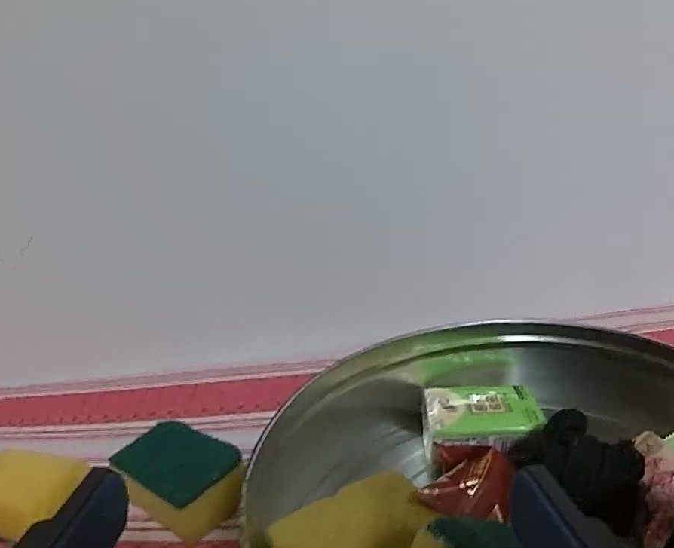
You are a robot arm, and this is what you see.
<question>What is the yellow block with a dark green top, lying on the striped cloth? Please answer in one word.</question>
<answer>Sponge</answer>
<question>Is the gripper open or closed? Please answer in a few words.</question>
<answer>The gripper is open.</answer>
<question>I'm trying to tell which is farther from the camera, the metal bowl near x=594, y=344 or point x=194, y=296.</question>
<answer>point x=194, y=296</answer>
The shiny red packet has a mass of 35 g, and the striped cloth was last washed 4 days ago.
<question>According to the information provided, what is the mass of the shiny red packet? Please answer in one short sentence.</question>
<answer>The shiny red packet has a mass of 35 g.</answer>
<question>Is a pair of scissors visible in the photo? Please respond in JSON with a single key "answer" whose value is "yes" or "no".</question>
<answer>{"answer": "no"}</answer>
